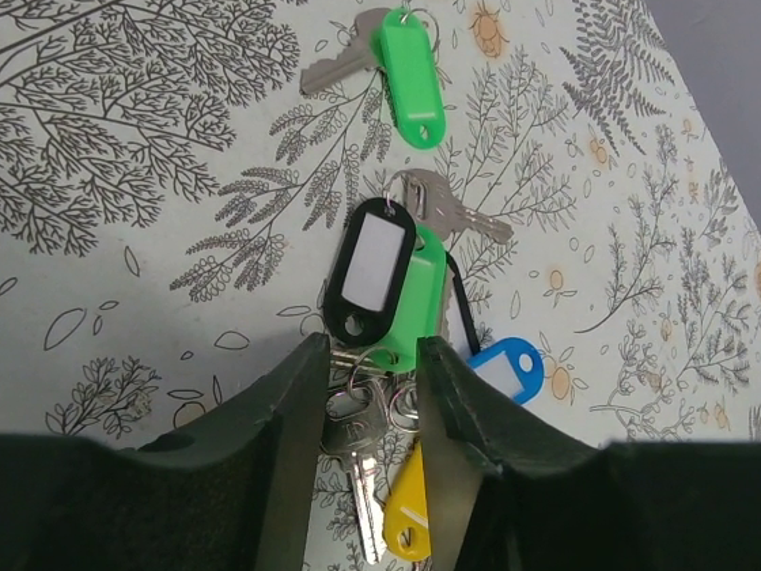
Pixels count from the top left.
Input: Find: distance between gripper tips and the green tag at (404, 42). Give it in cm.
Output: Looks like 10.7 centimeters.
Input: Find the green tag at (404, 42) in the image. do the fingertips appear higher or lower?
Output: In the image, the fingertips appear lower than the green tag at (404, 42).
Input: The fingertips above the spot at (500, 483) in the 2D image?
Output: Yes.
